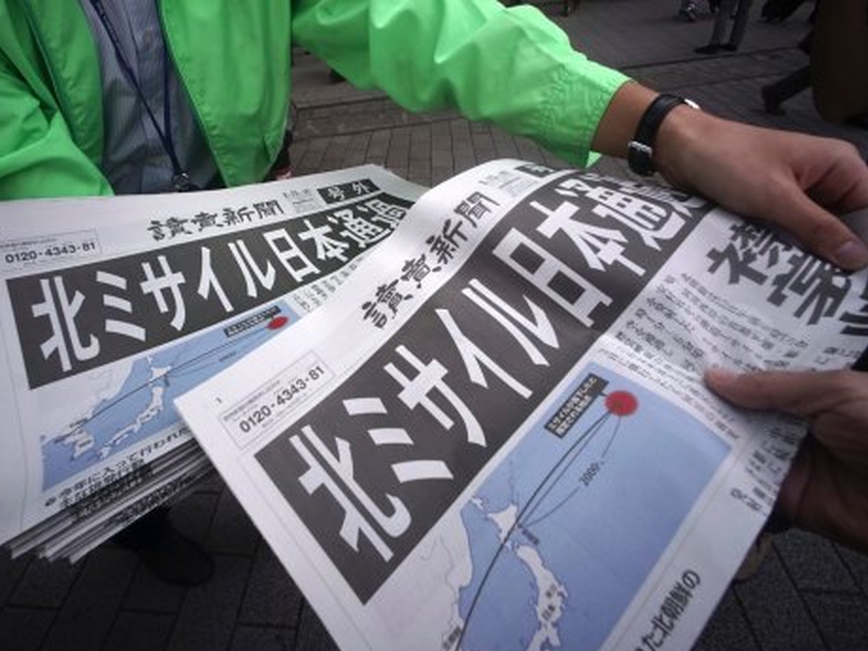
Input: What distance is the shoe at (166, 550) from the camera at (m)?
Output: That's 0.787 meters.
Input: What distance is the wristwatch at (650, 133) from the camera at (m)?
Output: That's 0.467 meters.
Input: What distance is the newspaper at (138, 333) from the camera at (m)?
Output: That's 0.439 meters.
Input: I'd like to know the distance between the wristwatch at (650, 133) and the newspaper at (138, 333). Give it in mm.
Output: It comes to 439 millimeters.
